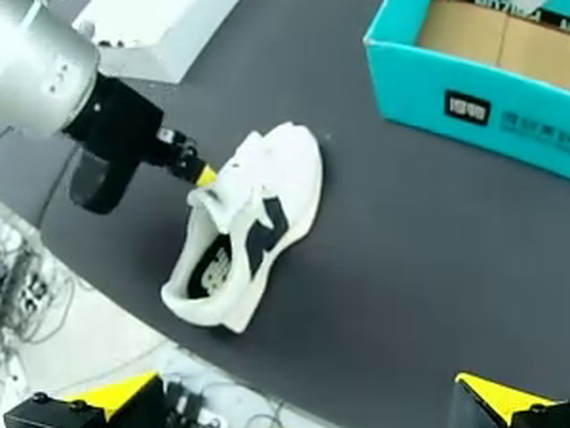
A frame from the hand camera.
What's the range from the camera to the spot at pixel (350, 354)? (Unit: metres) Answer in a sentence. Seen from the camera, the spot at pixel (350, 354) lies at a depth of 0.455 m.
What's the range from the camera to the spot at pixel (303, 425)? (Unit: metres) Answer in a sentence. Seen from the camera, the spot at pixel (303, 425) lies at a depth of 1.044 m.
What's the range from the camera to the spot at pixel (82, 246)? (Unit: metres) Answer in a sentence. Seen from the camera, the spot at pixel (82, 246) lies at a depth of 0.657 m.
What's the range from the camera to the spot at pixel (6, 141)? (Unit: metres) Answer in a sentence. Seen from the camera, the spot at pixel (6, 141) lies at a depth of 0.909 m.
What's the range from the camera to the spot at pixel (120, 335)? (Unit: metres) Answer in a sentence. Seen from the camera, the spot at pixel (120, 335) lies at a depth of 1.458 m.
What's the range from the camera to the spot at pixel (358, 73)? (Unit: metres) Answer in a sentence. Seen from the camera, the spot at pixel (358, 73) lies at a depth of 0.599 m.
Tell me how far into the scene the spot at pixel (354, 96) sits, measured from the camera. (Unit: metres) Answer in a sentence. The spot at pixel (354, 96) is at a depth of 0.585 m.
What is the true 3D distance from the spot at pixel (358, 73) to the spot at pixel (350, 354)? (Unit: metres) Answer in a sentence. Taking depth into account, the spot at pixel (358, 73) and the spot at pixel (350, 354) are 0.416 m apart.
